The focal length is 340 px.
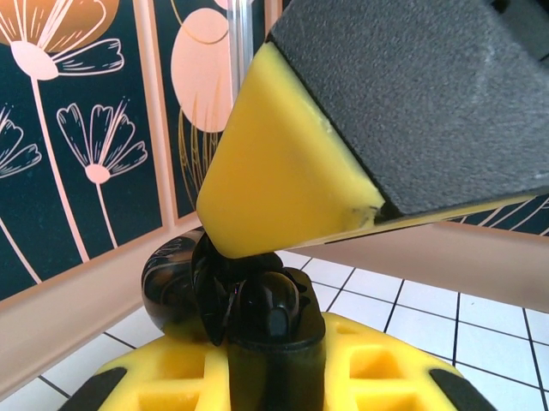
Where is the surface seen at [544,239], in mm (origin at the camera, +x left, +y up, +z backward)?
(-491, -58, -607)

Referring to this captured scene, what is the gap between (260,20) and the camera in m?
0.746

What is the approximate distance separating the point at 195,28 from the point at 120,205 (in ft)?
1.241

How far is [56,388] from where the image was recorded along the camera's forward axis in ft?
1.470

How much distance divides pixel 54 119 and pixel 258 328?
1.715ft

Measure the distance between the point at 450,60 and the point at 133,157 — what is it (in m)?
0.606

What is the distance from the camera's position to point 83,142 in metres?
0.508

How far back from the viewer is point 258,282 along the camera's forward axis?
69mm

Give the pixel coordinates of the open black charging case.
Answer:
(273, 364)

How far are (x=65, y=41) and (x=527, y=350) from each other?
0.793 m

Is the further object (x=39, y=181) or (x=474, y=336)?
(x=474, y=336)

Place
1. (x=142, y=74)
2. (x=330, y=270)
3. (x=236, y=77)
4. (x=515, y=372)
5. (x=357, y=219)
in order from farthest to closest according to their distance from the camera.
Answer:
(x=236, y=77) > (x=330, y=270) > (x=142, y=74) > (x=515, y=372) > (x=357, y=219)

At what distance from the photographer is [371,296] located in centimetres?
62.7

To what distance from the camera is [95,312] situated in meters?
0.564

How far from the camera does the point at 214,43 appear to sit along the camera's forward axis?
28.46 inches

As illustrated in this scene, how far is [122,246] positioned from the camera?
0.597 metres

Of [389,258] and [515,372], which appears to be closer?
[515,372]

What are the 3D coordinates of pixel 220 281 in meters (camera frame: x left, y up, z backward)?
(0.011, -0.016, -0.074)

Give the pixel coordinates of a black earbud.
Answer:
(276,311)

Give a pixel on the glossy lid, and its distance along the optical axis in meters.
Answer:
[172, 283], 0.064 meters
